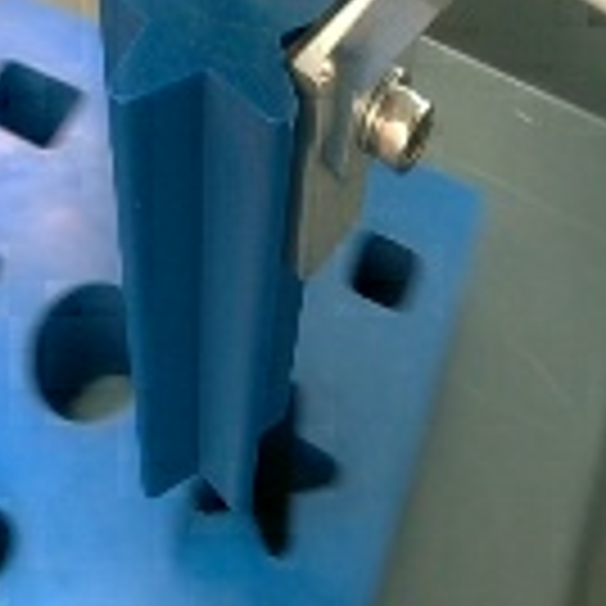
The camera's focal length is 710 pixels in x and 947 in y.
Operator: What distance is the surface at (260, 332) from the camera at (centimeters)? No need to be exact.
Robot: I'd estimate 14 centimeters.
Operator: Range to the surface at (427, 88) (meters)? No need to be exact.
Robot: Its depth is about 0.39 meters.
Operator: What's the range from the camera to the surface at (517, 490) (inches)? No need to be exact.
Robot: About 11 inches from the camera.
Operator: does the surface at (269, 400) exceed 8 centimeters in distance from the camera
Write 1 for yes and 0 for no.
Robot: 1
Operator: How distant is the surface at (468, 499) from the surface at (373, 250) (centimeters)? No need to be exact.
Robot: I'd say 8 centimeters.
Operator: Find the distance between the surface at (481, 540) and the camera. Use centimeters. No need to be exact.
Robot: 28 centimeters.
